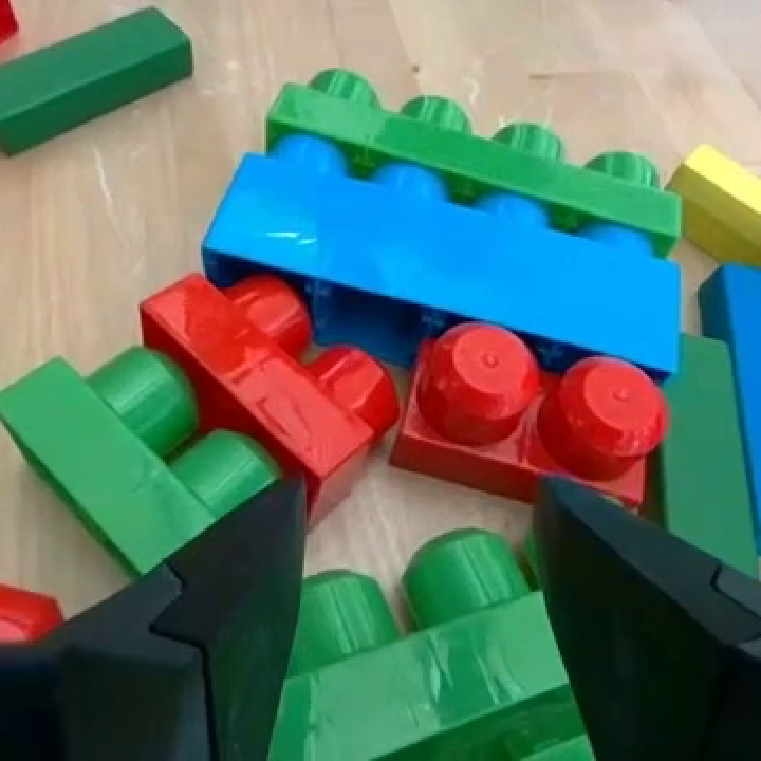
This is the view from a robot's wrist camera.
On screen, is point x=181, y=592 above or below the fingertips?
below
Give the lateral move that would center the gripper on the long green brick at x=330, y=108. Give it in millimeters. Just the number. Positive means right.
-19
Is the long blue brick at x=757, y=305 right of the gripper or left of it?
right
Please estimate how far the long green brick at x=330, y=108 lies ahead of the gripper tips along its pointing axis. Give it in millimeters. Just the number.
128
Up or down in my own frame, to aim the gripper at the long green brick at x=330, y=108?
up
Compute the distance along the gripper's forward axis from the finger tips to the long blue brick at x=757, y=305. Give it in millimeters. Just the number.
108
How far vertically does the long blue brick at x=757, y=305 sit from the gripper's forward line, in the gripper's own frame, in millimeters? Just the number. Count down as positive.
-5
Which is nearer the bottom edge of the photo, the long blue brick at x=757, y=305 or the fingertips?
the fingertips
